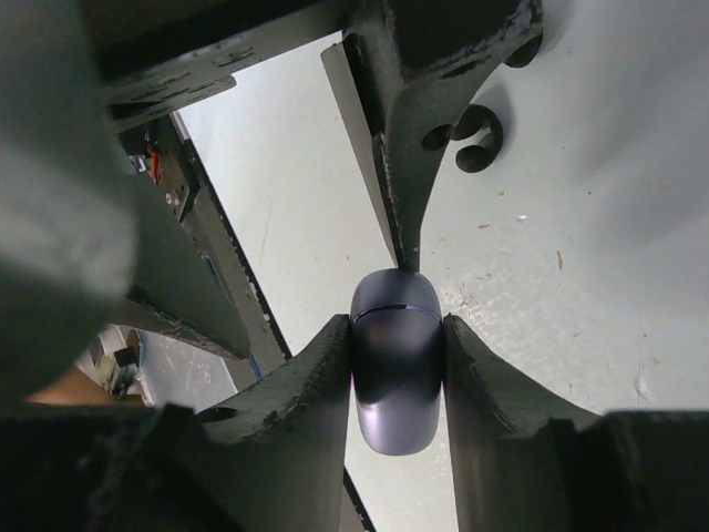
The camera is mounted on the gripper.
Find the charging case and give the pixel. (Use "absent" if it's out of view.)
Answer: (397,371)
